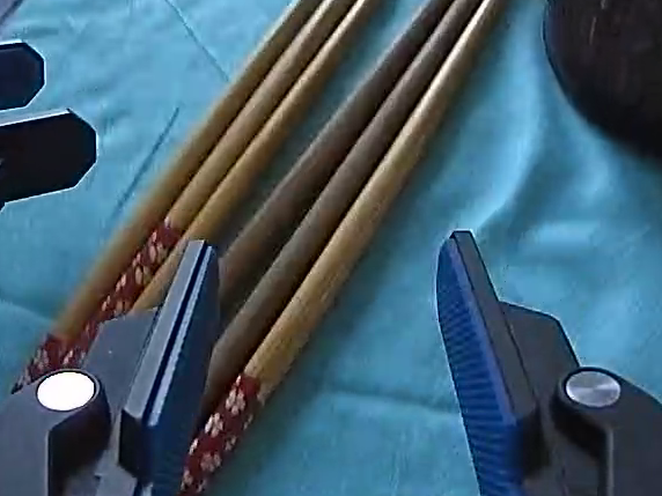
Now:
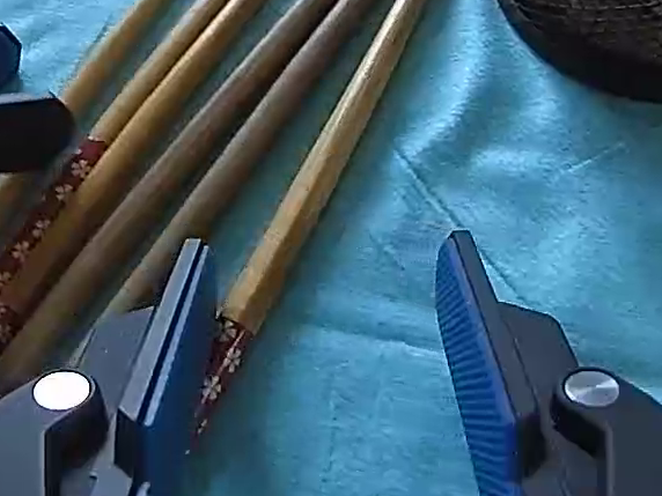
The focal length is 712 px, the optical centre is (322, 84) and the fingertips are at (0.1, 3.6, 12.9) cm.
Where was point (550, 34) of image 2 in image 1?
[601, 105]
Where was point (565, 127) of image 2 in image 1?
[616, 198]
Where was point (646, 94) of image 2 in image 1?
out of view
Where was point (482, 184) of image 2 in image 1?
[537, 258]
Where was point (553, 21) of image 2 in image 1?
[604, 92]
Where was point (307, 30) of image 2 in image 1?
[369, 111]
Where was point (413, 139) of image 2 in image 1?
[470, 213]
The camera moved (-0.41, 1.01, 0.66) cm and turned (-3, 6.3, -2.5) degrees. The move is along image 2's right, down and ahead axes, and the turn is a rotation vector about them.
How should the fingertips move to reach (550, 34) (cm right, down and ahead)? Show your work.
Same point in image 1: (601, 105)
Lens distortion: too large to triangulate
Depth by eye ≈ 14.8 cm
Right of the camera ≈ 4.9 cm
Down from the camera ≈ -1.1 cm
From the fingertips = (right, down, depth) - fingertips = (4.9, -1.1, 14.8) - (0.1, 3.6, 12.9) = (4.8, -4.7, 1.9) cm
Between the fingers? no
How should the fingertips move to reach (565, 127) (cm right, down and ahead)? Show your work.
Same point in image 1: (616, 198)
Lens distortion: too large to triangulate
Depth by eye ≈ 14.0 cm
Right of the camera ≈ 5.0 cm
Down from the camera ≈ 0.9 cm
From the fingertips = (right, down, depth) - fingertips = (5.0, 0.9, 14.0) - (0.1, 3.6, 12.9) = (4.9, -2.7, 1.1) cm
Between the fingers? no
